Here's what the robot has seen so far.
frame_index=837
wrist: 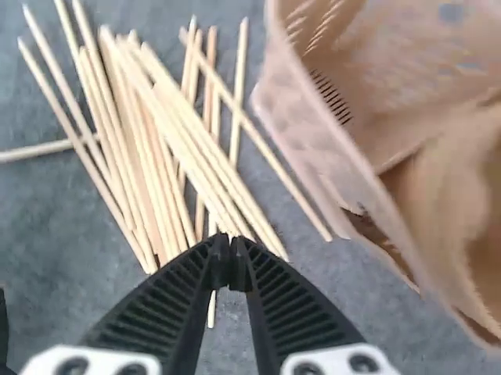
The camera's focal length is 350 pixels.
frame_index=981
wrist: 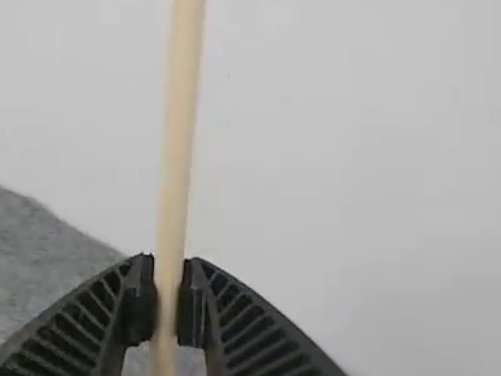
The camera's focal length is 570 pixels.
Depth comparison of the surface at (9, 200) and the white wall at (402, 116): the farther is the surface at (9, 200).
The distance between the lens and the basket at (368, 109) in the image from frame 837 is 25.6 centimetres.
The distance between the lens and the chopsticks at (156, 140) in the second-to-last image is 26.1 centimetres.
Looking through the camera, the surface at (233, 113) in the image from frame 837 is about 26.6 centimetres away.
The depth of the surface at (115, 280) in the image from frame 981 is 11.9 centimetres.
